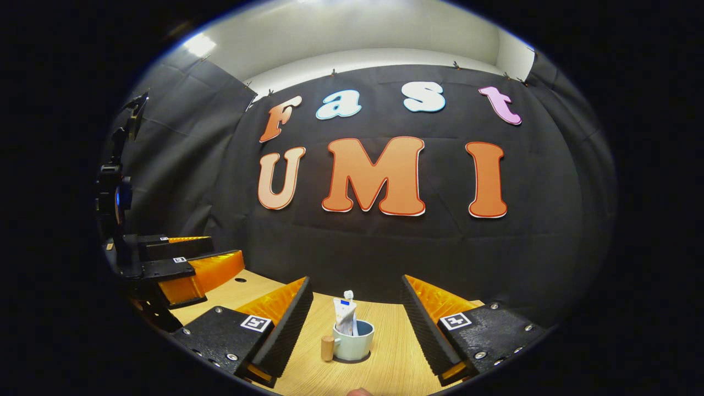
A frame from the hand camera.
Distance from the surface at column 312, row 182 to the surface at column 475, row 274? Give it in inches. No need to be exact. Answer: 28 inches
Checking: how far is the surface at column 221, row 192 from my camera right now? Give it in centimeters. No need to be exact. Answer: 82 centimeters
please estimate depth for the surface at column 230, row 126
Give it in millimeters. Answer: 839 millimeters
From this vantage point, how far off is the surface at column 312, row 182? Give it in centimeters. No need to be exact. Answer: 67 centimeters
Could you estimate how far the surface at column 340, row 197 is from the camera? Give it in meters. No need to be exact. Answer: 0.62 meters
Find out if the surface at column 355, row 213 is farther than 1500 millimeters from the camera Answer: no
